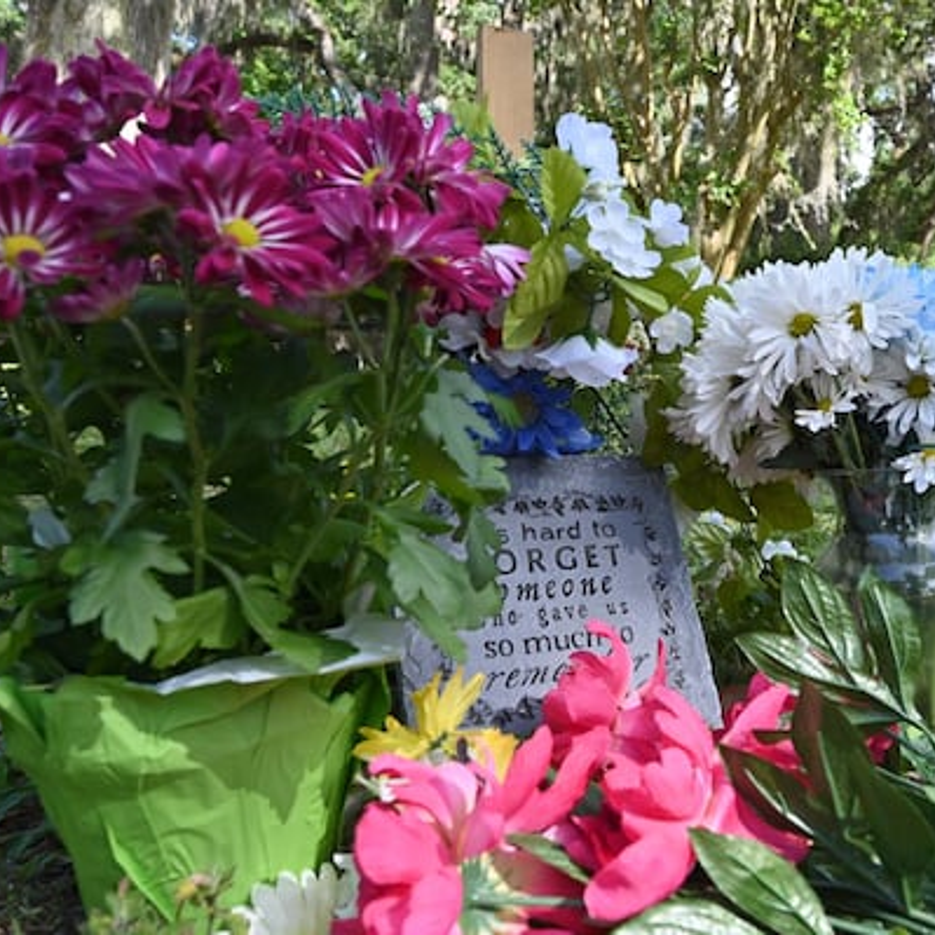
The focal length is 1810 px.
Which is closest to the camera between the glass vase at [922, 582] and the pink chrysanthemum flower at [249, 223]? pink chrysanthemum flower
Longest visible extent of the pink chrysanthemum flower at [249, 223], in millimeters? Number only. 92
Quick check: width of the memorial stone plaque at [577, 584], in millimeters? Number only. 218
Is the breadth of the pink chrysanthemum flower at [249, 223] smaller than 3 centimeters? no
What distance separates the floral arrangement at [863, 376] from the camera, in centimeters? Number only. 125.9
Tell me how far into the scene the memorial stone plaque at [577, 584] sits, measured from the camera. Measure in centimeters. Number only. 129.3
